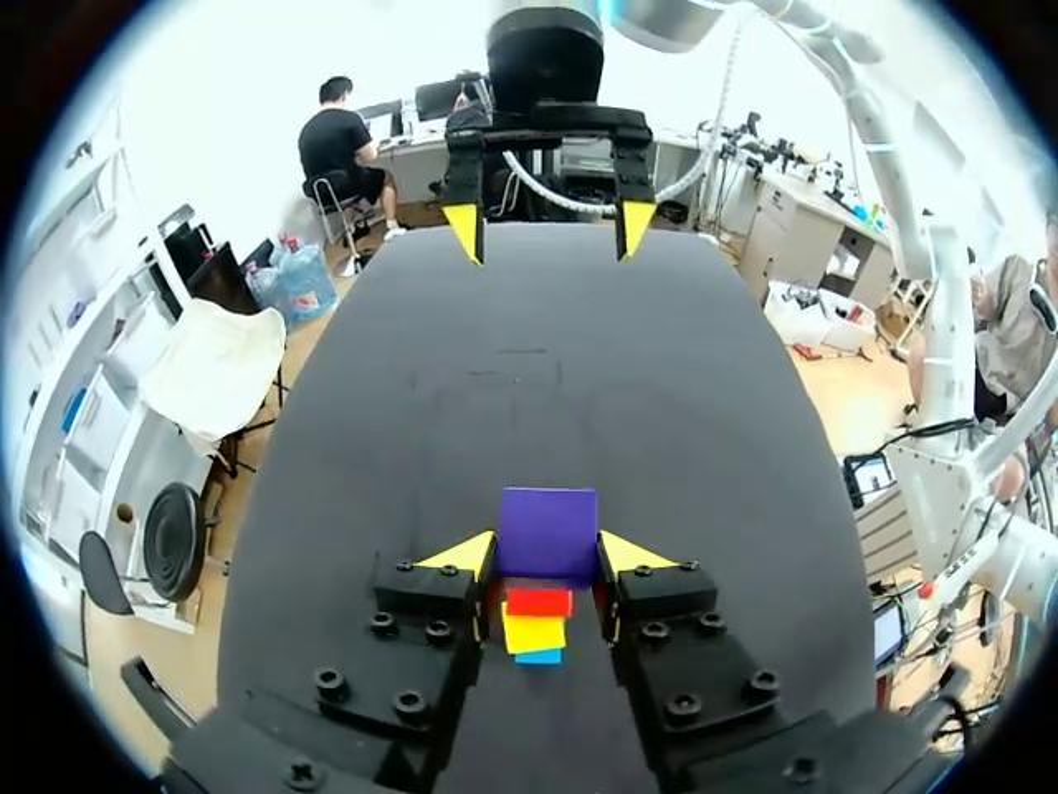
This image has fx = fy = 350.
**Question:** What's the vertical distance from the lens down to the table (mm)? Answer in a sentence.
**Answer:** The camera is 286 millimeters above the table.

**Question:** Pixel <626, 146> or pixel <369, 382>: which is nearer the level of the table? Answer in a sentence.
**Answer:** Of pixel <626, 146> and pixel <369, 382>, pixel <369, 382> is lower.

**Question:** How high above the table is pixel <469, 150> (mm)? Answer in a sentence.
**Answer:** Measured up from the table, pixel <469, 150> is at 242 millimeters.

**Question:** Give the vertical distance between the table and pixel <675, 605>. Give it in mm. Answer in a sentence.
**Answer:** Pixel <675, 605> is 206 millimeters above the table.

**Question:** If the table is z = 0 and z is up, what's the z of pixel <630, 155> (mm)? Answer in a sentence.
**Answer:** Relative to the table, the height of pixel <630, 155> is 241 millimeters.

